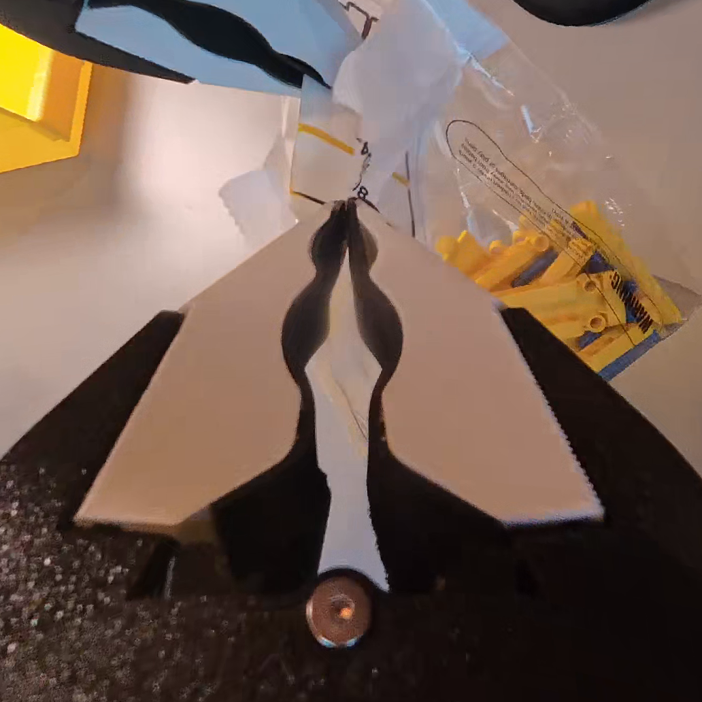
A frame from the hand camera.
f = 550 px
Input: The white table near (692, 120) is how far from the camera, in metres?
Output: 0.251 m.
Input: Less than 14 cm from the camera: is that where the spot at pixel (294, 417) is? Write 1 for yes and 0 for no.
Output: 1
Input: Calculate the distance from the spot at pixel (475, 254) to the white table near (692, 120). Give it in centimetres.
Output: 17.0 cm.
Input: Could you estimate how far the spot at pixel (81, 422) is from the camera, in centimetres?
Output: 7.9 cm.
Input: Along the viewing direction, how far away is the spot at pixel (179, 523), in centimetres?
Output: 6.8 cm.
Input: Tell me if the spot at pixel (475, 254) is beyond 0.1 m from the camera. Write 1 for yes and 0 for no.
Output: 1
